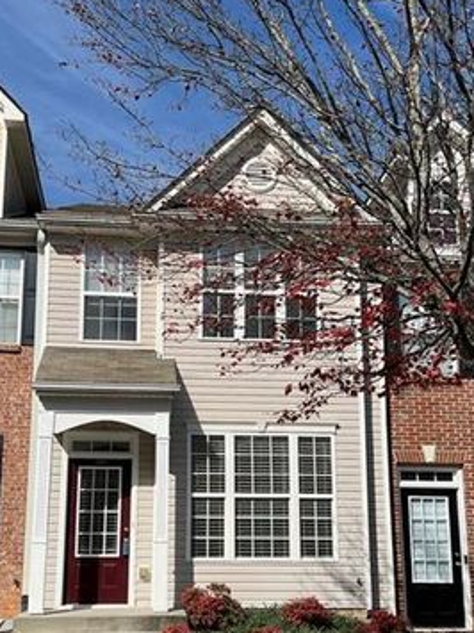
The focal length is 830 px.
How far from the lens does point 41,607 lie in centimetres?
1112

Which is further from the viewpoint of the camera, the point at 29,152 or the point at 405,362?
the point at 29,152

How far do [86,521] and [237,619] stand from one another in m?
2.92

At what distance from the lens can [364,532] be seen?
40.5ft

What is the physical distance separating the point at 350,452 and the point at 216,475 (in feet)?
6.95

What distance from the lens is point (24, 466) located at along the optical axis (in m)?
12.6

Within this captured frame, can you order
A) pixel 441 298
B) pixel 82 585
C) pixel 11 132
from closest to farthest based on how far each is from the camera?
pixel 441 298 → pixel 82 585 → pixel 11 132

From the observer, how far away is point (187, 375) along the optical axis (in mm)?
12915

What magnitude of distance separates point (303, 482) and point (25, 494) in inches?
169

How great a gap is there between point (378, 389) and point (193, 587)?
4.36 m

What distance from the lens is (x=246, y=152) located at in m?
12.9

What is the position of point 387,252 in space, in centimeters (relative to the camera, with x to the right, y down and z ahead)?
(147, -61, 824)

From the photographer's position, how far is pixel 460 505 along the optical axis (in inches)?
504

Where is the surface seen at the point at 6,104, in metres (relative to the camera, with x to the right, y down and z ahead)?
(-4.01, -3.65, 14.84)

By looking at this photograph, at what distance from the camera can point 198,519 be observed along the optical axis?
1223 centimetres

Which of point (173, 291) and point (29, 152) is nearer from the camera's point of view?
point (173, 291)

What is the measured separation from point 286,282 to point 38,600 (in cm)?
611

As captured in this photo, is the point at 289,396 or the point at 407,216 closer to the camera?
the point at 407,216

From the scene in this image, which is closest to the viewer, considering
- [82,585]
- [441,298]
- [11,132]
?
[441,298]

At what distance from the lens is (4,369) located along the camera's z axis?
13.0 metres

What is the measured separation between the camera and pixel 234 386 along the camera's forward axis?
1296 cm

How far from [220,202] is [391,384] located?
2.59 meters

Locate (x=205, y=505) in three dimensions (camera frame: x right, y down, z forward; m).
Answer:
(-0.47, 2.86, 12.32)
